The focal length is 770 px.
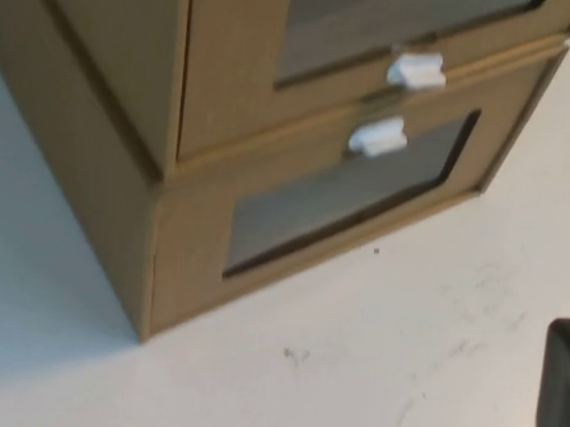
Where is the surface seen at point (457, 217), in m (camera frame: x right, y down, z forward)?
(0.124, 0.003, 0.549)

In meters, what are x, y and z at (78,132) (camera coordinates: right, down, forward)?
(-0.109, -0.043, 0.412)

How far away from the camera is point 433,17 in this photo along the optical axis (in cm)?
36.2

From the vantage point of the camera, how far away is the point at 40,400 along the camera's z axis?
415 mm

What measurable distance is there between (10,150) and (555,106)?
1.409 ft

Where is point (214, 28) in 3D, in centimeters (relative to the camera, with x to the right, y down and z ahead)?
(-2.6, -6.8, 28.3)

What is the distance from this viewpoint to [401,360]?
47.0 centimetres

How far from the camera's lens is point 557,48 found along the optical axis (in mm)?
438

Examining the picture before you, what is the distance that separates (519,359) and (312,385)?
0.139 m

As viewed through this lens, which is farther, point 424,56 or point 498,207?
point 498,207

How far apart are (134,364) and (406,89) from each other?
0.213m

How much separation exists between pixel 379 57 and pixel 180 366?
0.207m

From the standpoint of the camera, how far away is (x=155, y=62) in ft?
0.983

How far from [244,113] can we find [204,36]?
2.17 inches

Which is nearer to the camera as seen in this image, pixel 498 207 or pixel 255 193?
pixel 255 193

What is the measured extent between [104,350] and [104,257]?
0.053m

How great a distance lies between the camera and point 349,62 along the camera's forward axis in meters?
0.351

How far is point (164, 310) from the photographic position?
0.432m

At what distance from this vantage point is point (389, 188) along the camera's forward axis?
19.21 inches

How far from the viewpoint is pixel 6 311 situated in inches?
17.36
